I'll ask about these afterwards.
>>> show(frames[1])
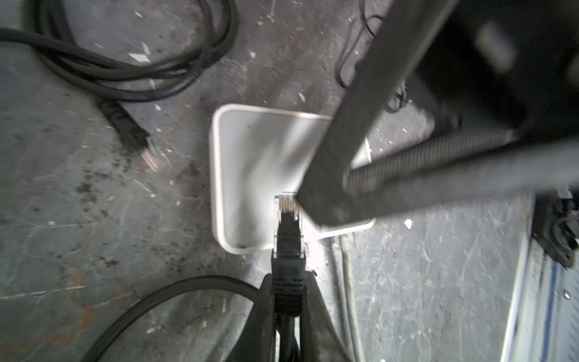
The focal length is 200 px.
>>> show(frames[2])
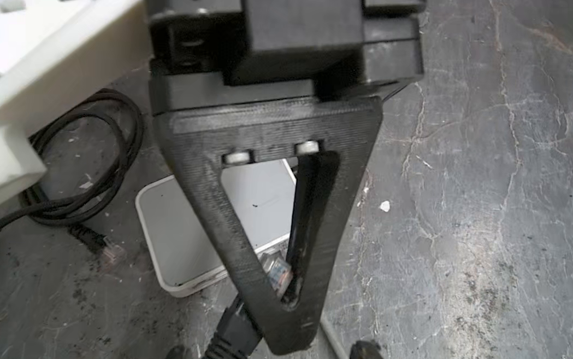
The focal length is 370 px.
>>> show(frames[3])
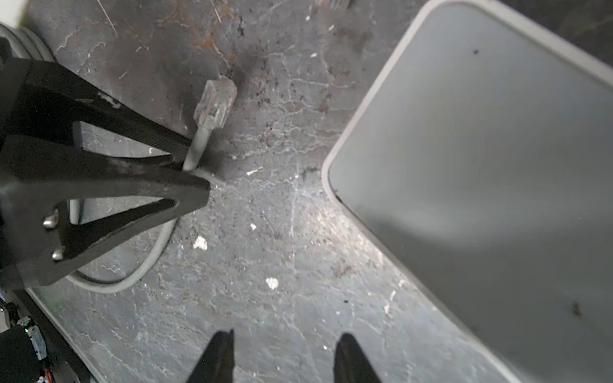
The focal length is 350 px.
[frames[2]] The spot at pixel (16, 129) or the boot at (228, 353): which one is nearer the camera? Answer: the spot at pixel (16, 129)
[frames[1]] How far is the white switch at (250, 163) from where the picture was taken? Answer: 0.104 m
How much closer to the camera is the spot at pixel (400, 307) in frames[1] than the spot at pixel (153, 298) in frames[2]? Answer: 0.089 m
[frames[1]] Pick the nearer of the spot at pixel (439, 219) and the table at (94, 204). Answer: the table at (94, 204)
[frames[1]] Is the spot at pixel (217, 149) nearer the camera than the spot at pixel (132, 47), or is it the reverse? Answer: the spot at pixel (217, 149)
